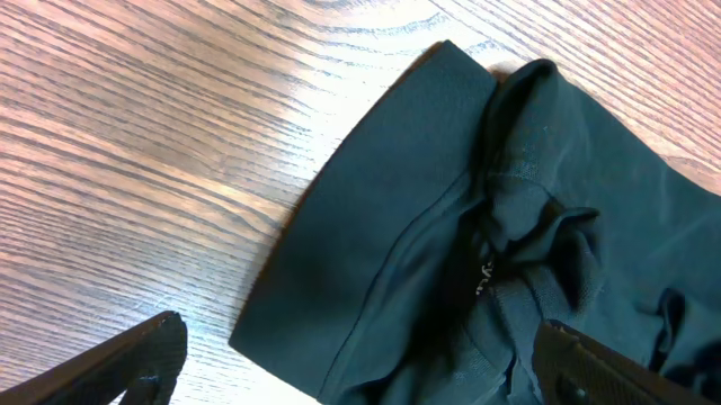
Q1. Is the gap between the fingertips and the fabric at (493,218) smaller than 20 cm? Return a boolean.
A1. True

